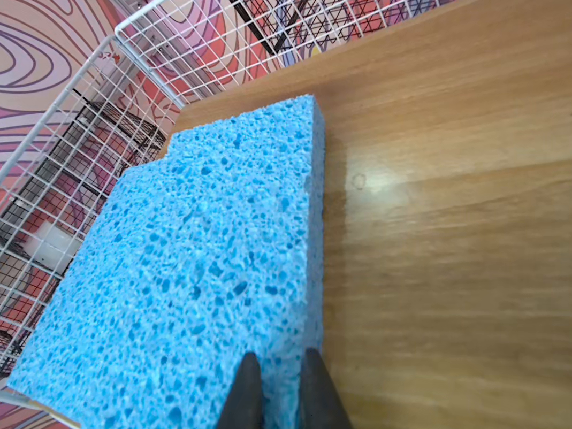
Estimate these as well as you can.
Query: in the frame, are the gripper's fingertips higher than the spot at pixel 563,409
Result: Yes
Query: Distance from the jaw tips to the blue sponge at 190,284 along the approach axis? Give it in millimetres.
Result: Roughly 34 mm
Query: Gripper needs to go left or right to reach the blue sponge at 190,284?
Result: Left
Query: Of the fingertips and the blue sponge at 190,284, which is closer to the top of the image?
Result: The blue sponge at 190,284
